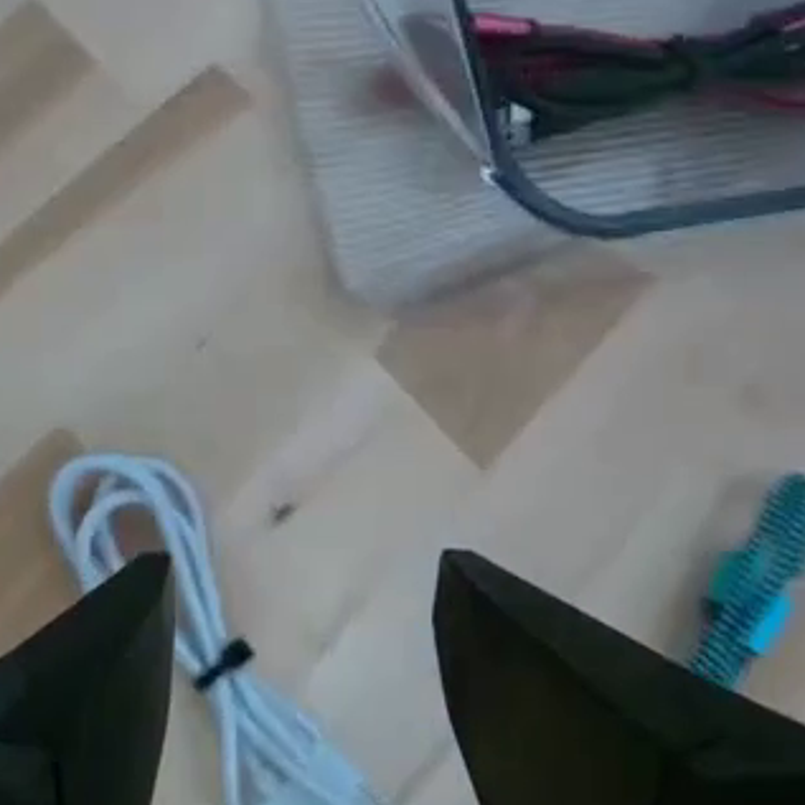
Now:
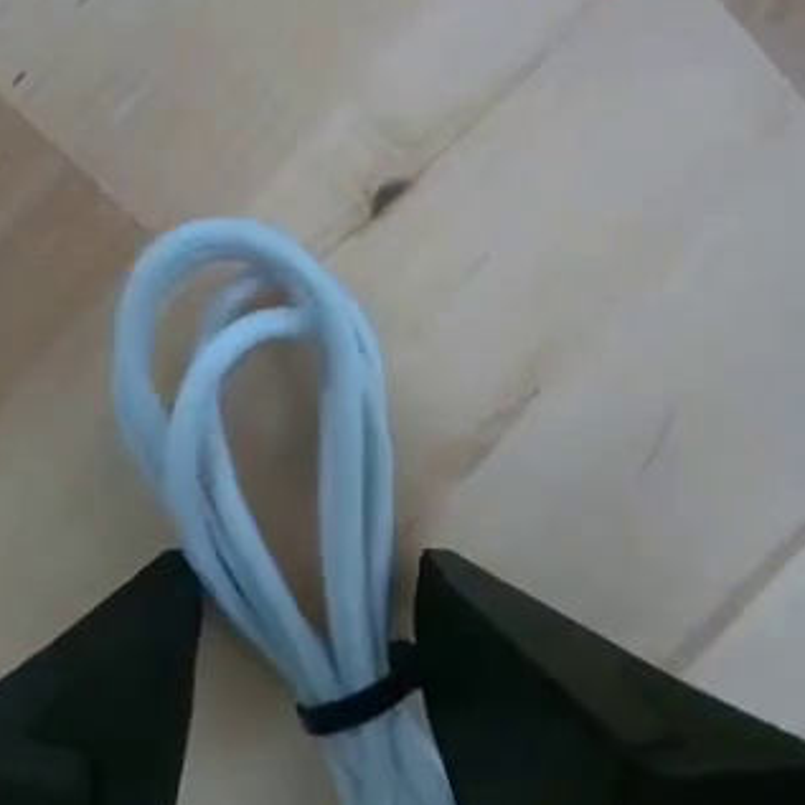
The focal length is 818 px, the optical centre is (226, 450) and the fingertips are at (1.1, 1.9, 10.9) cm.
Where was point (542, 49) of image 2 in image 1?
[355, 444]
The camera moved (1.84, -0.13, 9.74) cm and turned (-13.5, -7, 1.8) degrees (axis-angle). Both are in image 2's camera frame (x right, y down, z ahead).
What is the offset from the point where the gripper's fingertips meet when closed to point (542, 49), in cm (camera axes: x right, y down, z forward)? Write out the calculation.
Match in image 1: (355, 444)
Lens distortion: small
Corrected for the turn = (355, 444) rotated by (13.5, 7, -1.8) degrees = (463, 238)
Parallax in y = 238 − 49 = 189 px
Pixels from centre = 238 − 450 = -212 px
Depth = (focal length × move down − pixels from centre × move ahead) ÷ parallax = (818 × (-0.13) − (-212) × 9.74) ÷ 189 = (-106.34 − (-2064.88)) ÷ 189 = 1958.54 ÷ 189 = 10.4 cm
Right of the camera = (x − centre x) × depth ÷ focal length = (542 − 226) × 10.4 ÷ 818 = 4.0 cm
Down from the camera = (y − centre y) × depth ÷ focal length = (49 − 450) × 10.4 ÷ 818 = -5.1 cm
From the fingertips = (right, down, depth) − fingertips = (4.0, -5.1, 10.4) − (1.1, 1.9, 10.9) = (2.9, -7.0, -0.5) cm
Would closing now pinch that exact spot? no
